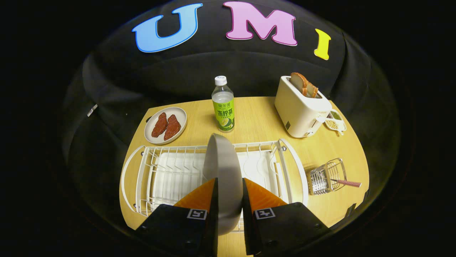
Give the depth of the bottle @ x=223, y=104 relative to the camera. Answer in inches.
Approximately 11.5 in.
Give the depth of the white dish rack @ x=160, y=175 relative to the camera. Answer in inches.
Approximately 11.6 in.
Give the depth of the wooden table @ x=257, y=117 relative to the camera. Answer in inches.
Approximately 17.5 in.
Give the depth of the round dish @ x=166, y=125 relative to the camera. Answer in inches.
Approximately 16.1 in.
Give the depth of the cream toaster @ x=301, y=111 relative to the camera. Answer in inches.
Approximately 11.3 in.
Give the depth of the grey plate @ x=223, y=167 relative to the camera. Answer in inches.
Approximately 4.6 in.
